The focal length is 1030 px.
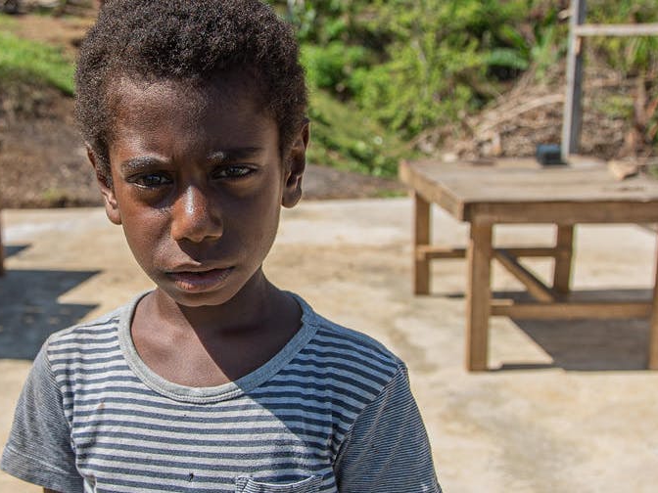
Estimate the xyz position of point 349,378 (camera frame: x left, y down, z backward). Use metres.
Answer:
(-0.03, 0.19, -1.53)

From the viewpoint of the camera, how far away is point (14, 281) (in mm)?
6083

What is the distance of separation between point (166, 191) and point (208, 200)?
7 cm

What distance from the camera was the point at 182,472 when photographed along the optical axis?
4.88ft

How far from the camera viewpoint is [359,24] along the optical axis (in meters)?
14.1

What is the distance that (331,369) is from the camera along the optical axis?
1.54 m

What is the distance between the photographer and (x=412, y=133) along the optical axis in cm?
1182

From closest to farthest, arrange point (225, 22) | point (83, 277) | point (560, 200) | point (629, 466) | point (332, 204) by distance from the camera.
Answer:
1. point (225, 22)
2. point (629, 466)
3. point (560, 200)
4. point (83, 277)
5. point (332, 204)

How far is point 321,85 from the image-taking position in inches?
525

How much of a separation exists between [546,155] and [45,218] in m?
4.14

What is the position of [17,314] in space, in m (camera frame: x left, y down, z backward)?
(1.67, 0.37, -5.36)

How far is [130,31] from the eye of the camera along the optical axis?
1.41 metres

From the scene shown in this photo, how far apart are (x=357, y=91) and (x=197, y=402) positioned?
1203cm

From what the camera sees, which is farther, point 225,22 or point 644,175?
point 644,175

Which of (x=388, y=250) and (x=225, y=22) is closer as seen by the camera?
(x=225, y=22)

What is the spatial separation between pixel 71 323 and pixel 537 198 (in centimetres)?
235

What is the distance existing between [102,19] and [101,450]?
0.65 meters

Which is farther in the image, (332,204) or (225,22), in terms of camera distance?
(332,204)

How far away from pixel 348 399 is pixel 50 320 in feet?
13.1

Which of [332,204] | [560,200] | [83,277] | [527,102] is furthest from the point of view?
[527,102]

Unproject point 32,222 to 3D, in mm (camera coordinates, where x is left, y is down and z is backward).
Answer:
(2329, -190, -7874)

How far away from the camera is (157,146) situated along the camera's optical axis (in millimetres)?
1411

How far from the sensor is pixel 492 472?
3612 mm
